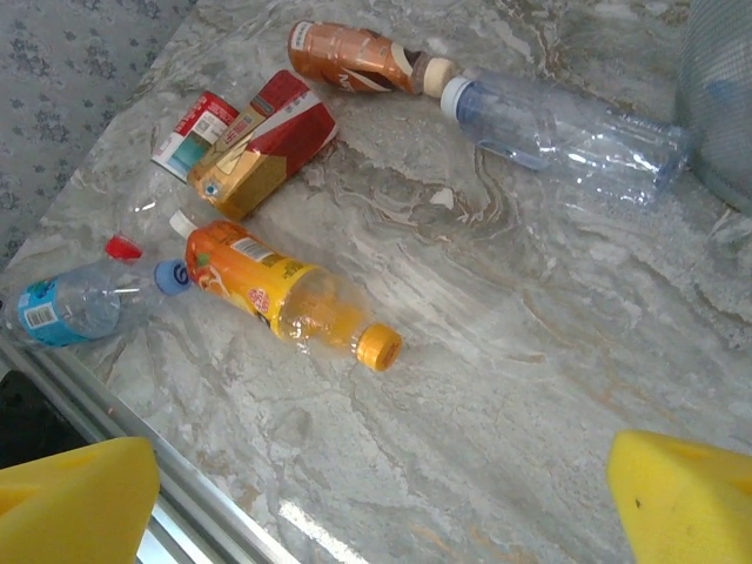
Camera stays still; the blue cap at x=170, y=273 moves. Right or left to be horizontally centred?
Right
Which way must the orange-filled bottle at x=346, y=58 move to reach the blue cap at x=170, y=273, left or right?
Left
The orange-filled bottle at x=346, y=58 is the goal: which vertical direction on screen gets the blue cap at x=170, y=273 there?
Up
